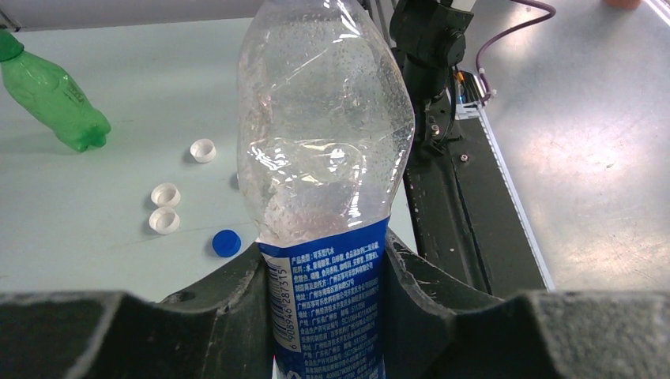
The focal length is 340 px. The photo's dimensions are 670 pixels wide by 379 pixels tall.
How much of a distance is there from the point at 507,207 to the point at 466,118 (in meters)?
0.146

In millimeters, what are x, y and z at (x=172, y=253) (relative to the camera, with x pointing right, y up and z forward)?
(-189, -73, 387)

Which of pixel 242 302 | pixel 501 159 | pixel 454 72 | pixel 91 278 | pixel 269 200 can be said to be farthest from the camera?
pixel 454 72

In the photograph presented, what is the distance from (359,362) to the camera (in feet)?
0.355

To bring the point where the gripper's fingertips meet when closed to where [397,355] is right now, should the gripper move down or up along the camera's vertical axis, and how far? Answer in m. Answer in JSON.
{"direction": "down", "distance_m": 0.027}

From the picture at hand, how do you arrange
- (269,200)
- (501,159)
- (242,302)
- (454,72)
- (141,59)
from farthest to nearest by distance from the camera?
(141,59), (454,72), (501,159), (269,200), (242,302)

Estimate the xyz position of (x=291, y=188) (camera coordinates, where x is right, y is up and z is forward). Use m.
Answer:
(-0.013, 0.001, 0.097)

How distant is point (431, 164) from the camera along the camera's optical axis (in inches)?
17.37

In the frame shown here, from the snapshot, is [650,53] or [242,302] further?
[650,53]

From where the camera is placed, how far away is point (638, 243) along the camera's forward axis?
0.378 m

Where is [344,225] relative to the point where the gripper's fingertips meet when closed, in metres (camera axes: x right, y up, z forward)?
(0.005, 0.007, -0.050)

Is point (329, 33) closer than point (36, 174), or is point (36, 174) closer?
point (329, 33)

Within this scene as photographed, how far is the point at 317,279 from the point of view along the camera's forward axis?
99mm

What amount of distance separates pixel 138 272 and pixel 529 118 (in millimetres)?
545

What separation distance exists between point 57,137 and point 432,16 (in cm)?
53.5

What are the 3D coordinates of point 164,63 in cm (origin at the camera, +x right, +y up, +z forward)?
(-29.0, 21.3, 56.6)

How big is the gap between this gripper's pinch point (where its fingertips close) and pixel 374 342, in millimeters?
52

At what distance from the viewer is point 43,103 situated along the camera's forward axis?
15.41 inches

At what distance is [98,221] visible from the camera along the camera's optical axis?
1.351 feet

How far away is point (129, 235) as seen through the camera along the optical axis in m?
0.400

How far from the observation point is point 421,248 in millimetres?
385

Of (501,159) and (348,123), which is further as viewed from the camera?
(501,159)

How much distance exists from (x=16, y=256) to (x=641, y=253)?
71.0 centimetres

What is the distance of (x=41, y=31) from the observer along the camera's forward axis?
2.056 ft

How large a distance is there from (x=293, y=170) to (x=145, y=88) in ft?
1.796

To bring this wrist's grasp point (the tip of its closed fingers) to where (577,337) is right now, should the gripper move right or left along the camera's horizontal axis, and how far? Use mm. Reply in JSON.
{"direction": "right", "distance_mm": 26}

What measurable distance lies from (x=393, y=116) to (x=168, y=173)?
41.6cm
